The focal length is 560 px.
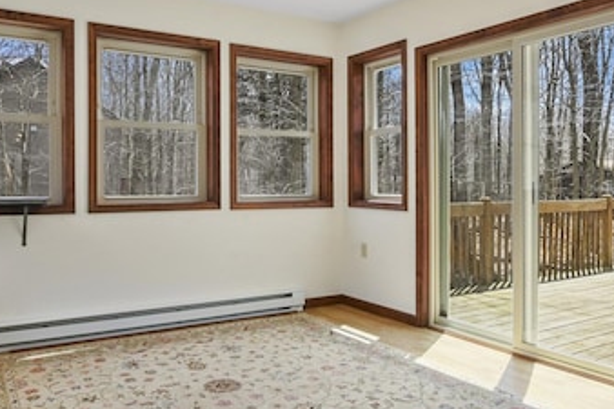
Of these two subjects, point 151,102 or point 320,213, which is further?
point 320,213

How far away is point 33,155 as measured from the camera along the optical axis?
11.7ft

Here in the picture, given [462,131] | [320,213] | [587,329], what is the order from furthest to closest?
[320,213]
[462,131]
[587,329]

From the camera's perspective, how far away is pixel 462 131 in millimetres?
3996

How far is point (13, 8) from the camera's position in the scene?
3378 mm

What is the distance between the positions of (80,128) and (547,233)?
3.05 metres

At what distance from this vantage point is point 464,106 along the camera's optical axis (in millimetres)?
3969

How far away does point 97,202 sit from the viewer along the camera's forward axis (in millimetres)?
3742

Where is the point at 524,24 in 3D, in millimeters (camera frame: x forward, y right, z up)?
(3432, 1296, 1089)

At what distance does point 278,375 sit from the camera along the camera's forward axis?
308cm

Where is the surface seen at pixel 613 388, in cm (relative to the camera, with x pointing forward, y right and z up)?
(306, 156, -94)

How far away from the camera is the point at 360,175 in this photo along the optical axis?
4865 mm

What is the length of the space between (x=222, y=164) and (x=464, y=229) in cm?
183

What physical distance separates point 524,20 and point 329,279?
253cm

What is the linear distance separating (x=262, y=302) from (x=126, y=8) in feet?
7.86

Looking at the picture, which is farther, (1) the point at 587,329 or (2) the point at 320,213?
(2) the point at 320,213

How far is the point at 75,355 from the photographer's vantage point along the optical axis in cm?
334

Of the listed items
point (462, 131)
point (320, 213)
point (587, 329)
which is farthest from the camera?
point (320, 213)

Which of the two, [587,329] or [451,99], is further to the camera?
[451,99]

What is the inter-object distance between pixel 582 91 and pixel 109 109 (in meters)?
3.03

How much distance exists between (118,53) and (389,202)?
2.37 meters

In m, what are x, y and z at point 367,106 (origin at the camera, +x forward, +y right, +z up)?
(4.81, 0.51, 0.85)

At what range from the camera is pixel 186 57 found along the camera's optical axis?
4.21 m
